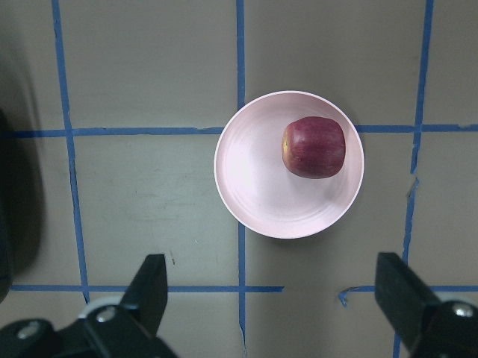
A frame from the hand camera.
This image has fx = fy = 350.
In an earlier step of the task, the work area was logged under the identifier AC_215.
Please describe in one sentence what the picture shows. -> The picture shows a dark red, rounded, apple-like object on a pale pink plate, which rests on a grey surface marked with a grid of blue tape, with black gripper fingers visible at the lower edge.
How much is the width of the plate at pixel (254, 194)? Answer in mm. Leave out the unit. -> 196
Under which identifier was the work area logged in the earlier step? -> The work area was logged under the identifier AC_215.
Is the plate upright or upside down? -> The plate is upright.
